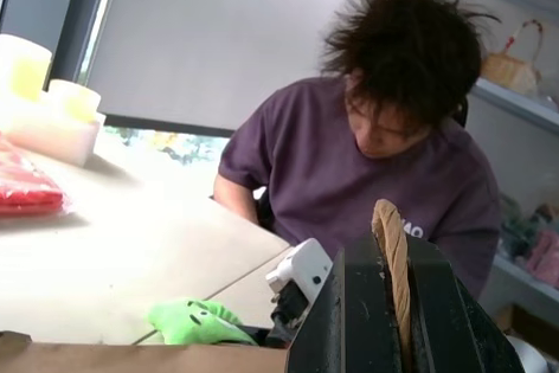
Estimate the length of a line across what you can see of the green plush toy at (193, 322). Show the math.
True size ≈ 7.4 cm
Opposite edges: (151, 322), (239, 322)
Size in pixels = 239 - 151 = 88 px
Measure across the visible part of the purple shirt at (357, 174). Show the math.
True size ≈ 56.0 cm
Opposite edges: (235, 135), (499, 220)
Size in pixels = √((499 - 235)² + (220 - 135)²) = 277 px
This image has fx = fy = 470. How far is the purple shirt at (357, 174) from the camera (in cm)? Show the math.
Depth = focal length · true size / size in pixels = 470 · 56.0 / 277 = 95.0 cm
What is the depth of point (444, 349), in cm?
6.1
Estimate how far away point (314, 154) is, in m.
0.915
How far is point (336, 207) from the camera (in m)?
0.922
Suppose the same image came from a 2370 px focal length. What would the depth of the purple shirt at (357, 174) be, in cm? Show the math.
Depth = focal length · true size / size in pixels = 2370 · 56.0 / 277 = 479.1 cm
